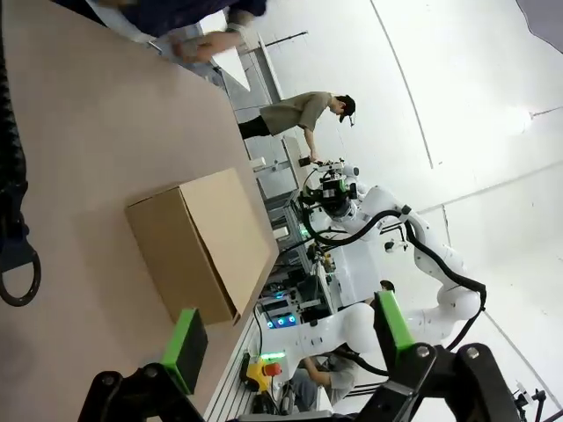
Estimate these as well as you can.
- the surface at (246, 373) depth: 3 ft
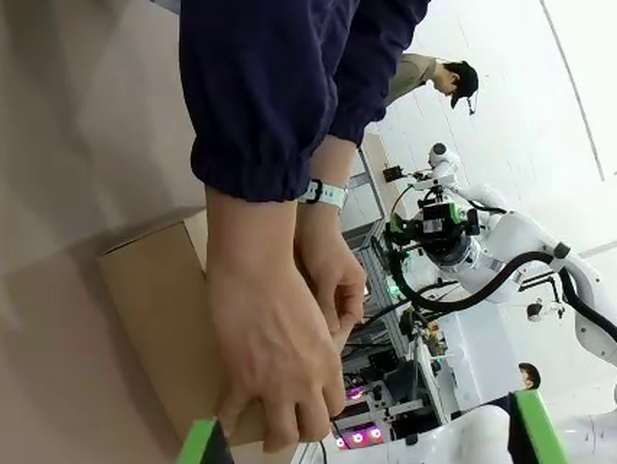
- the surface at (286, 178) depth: 1 ft
